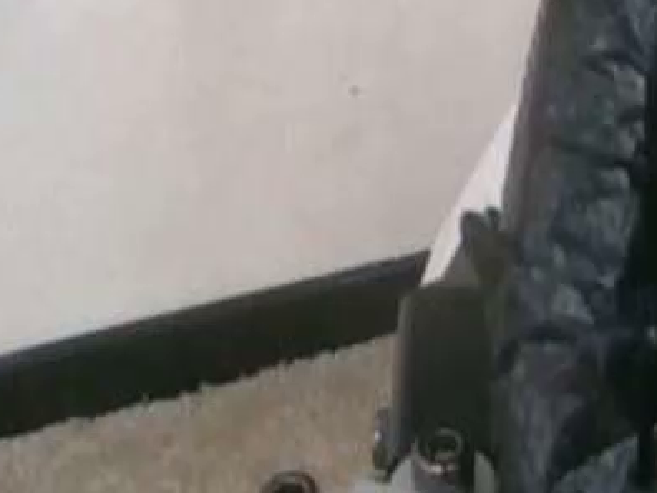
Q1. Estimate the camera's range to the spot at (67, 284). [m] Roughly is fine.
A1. 0.57

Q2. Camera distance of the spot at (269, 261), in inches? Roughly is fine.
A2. 24

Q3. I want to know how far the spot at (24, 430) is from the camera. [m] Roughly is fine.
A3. 0.60

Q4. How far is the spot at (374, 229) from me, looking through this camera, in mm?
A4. 605

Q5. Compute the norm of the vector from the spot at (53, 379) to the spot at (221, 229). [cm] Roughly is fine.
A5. 14

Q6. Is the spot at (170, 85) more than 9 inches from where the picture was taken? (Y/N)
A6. Y

